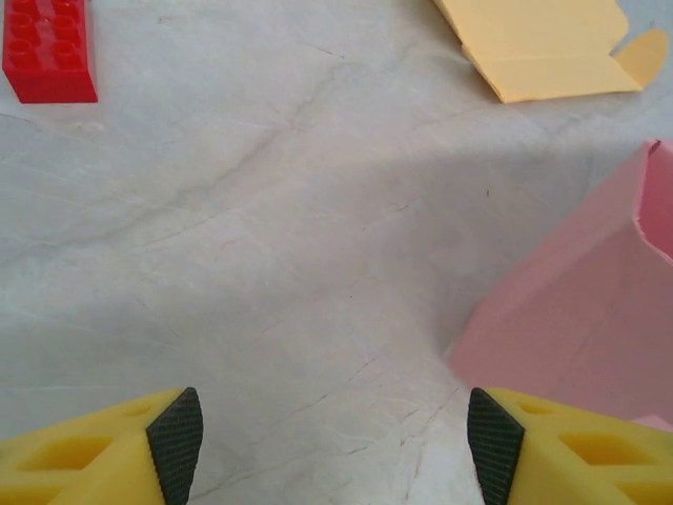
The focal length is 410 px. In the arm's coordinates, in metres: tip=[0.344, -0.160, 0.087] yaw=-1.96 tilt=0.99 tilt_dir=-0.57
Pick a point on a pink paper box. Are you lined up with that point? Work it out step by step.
Pink paper box: pixel (573, 330)
Where the gripper would land if lowered vertically: (284, 438)
Gap right in the picture ≈ 0.078 m
Gap up in the picture ≈ 0.026 m
Picture right, in the arm's axes = (cos(yaw), sin(yaw)) = (cos(-1.96), sin(-1.96)) = (-0.379, -0.925)
Picture up, in the arm's axes = (-sin(yaw), cos(yaw)) = (0.925, -0.379)
Move = gap right × picture right + gap up × picture up = 0.078 × (-0.379, -0.925) + 0.026 × (0.925, -0.379) = (-0.006, -0.082) m
Goal = tip + move = (0.344, -0.160) + (-0.006, -0.082) = (0.338, -0.242) m
Length of the move = √((-0.006)² + (-0.082)²) = 0.082 m
Lined up (within 0.02 m)? 0.082 ≥ 0.02, so no
